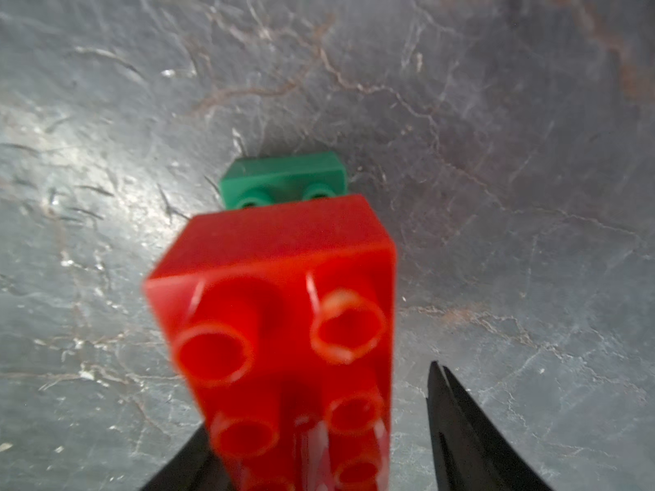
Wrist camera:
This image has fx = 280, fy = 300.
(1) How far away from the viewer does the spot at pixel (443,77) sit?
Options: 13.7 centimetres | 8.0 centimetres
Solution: 8.0 centimetres
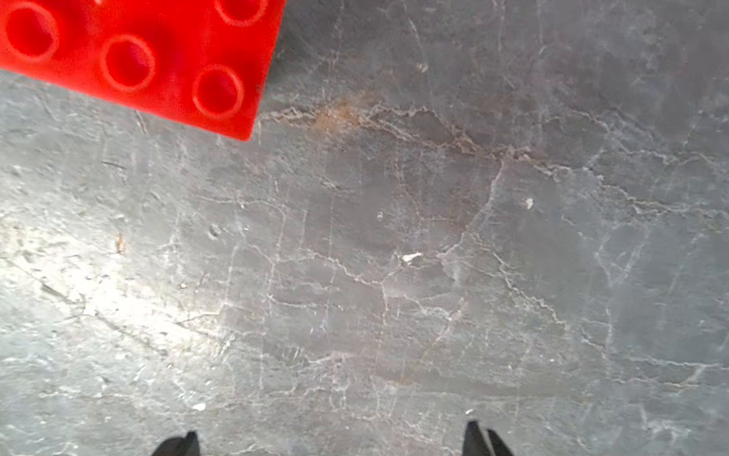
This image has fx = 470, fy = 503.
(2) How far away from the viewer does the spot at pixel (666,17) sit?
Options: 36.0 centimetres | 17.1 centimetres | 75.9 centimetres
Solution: 17.1 centimetres
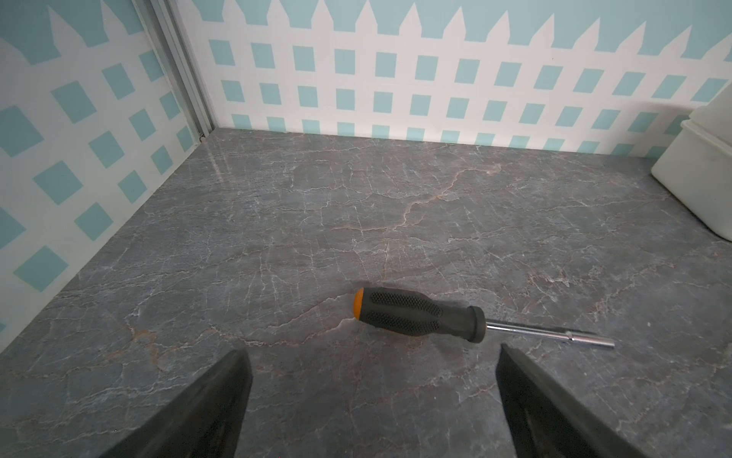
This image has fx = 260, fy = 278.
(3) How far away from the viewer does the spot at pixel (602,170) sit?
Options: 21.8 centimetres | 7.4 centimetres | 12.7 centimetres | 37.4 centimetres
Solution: 37.4 centimetres
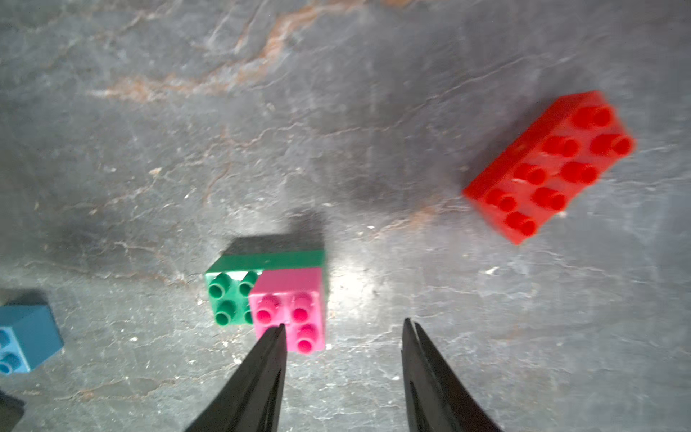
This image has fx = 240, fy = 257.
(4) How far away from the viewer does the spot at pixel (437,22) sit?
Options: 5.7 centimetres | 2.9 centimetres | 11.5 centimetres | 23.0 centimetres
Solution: 11.5 centimetres
